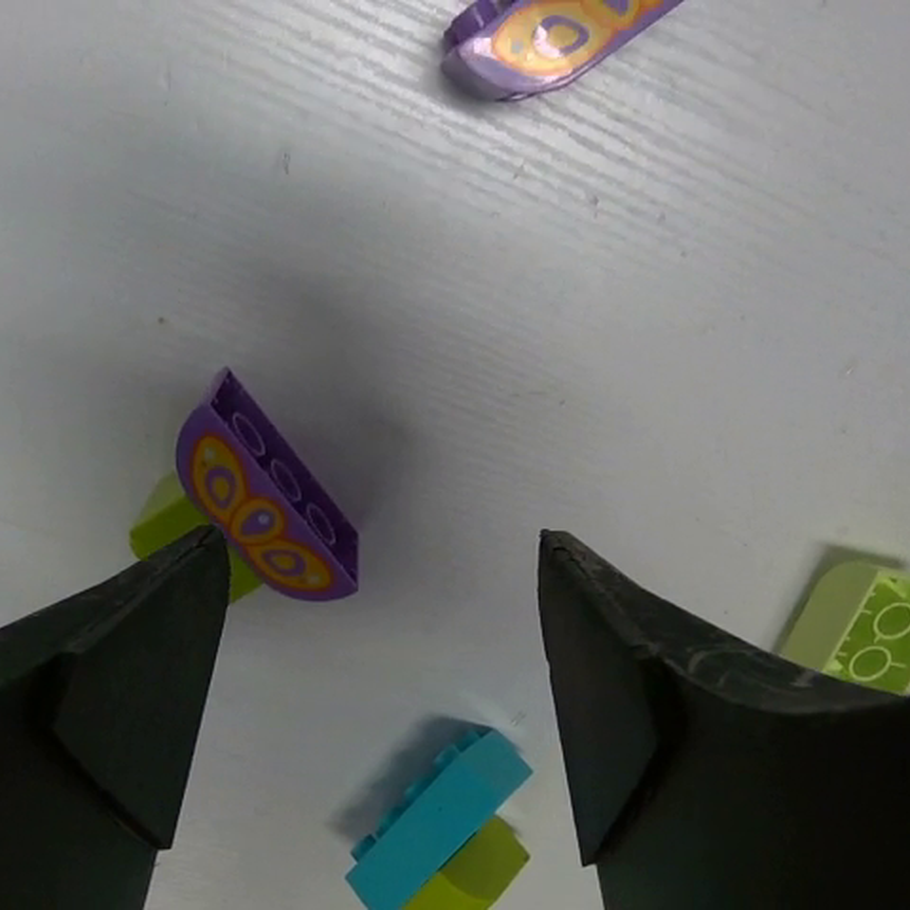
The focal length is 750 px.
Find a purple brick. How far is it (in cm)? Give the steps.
Position in the image: (241, 473)
Opposite edges: (193, 413), (338, 595)
Apparent size = √((338 - 193)² + (595 - 413)²) = 233 px
Actual size ≈ 6.0 cm
Depth = focal length × actual size / apparent size = 750 × 6.0 / 233 = 19.3 cm
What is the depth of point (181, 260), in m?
0.192
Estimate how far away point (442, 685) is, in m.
0.249
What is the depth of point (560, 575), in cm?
12.4
